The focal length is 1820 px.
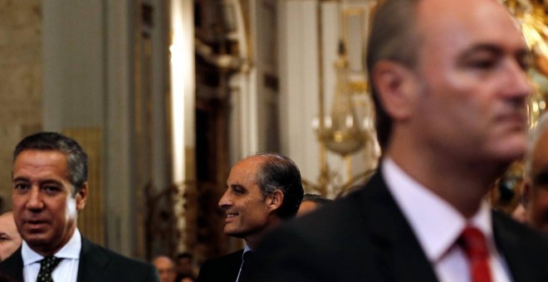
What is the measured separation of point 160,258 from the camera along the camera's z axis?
1442 centimetres

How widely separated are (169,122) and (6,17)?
3547 mm

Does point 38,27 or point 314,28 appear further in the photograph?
point 314,28

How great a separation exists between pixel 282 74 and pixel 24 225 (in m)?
23.3

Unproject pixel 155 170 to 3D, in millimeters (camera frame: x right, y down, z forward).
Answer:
(-1212, 302, 18591)

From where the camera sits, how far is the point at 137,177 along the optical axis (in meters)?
17.5

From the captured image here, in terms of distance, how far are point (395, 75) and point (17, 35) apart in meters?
13.3

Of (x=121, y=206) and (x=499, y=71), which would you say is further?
(x=121, y=206)

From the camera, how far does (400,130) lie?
9.65 feet

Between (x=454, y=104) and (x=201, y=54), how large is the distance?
69.5 feet

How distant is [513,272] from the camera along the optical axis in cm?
294

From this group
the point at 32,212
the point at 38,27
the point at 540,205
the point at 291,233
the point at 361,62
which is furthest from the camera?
the point at 361,62

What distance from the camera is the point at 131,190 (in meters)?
17.1

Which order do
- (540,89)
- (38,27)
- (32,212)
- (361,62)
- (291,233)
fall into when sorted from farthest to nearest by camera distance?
(361,62), (540,89), (38,27), (32,212), (291,233)

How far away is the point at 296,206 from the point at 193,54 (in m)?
14.3

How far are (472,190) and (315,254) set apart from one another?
0.92ft

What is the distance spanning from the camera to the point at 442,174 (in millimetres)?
2859

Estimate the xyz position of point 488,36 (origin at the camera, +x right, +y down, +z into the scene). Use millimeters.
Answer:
(338, -165, 2857)

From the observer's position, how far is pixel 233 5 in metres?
25.4

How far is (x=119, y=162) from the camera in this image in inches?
666

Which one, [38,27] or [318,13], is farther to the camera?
[318,13]

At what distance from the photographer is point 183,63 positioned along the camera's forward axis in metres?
21.0

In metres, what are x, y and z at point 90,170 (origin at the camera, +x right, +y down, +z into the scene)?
(-1.68, 0.27, 16.64)
